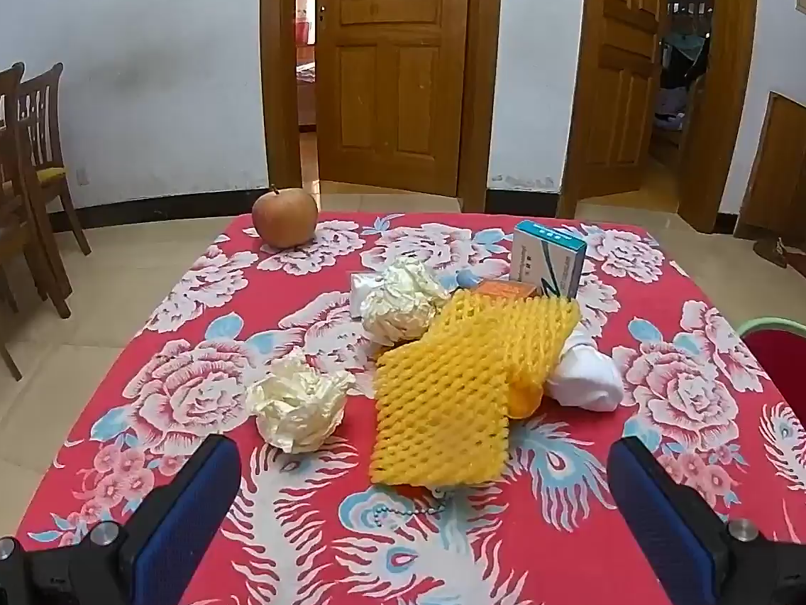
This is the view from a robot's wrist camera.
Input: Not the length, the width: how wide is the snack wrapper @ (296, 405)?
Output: About 5.1 cm
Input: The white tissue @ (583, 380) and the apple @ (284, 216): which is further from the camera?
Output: The apple
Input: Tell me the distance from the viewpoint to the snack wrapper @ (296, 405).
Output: About 22.2 cm
